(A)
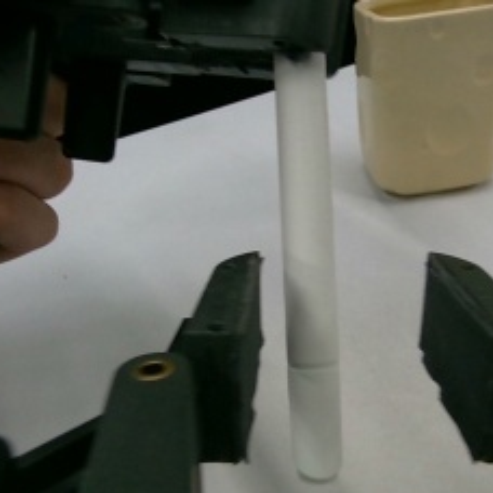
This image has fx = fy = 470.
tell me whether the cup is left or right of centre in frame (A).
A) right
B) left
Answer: A
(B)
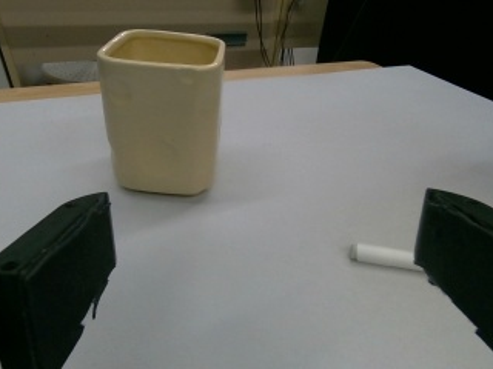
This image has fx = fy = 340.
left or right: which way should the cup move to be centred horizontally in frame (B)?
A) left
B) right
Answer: B
